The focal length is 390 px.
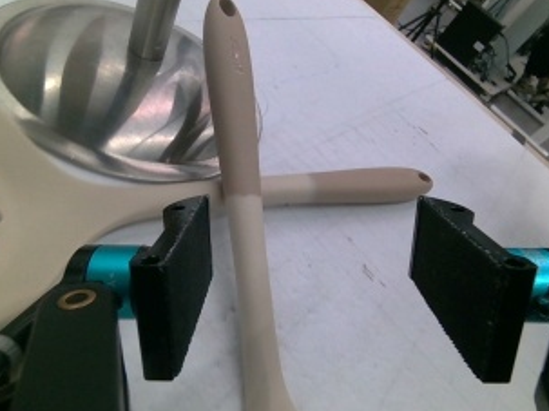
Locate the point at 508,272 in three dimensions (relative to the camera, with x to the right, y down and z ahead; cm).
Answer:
(4.1, 1.2, 6.8)

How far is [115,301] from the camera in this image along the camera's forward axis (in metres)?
0.068

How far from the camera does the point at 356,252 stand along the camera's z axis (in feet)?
0.705

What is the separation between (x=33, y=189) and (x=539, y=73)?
3.879 meters

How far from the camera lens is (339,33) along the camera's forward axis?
416 mm

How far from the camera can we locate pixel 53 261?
0.415 ft

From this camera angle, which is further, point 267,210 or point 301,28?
point 301,28

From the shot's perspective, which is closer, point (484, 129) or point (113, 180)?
point (113, 180)

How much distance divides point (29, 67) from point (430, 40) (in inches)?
119.84

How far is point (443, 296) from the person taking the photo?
0.090 metres

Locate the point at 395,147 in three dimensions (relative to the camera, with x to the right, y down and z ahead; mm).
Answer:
(97, -46, 314)

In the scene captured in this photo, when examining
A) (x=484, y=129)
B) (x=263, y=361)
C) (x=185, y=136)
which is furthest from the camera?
(x=484, y=129)

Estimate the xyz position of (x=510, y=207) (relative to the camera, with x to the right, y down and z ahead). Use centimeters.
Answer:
(20.9, 0.2, 34.6)

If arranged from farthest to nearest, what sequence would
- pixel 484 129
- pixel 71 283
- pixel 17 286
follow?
pixel 484 129 → pixel 17 286 → pixel 71 283

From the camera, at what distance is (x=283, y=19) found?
1.214ft

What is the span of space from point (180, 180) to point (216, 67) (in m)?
0.055

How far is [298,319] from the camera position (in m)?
0.170

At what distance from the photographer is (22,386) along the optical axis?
0.048 metres

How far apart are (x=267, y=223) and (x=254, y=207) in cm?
3.5

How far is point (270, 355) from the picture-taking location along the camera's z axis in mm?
142

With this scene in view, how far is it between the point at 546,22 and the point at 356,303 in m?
3.511

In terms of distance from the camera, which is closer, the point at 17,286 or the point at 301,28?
the point at 17,286

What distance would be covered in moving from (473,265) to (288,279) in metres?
0.112
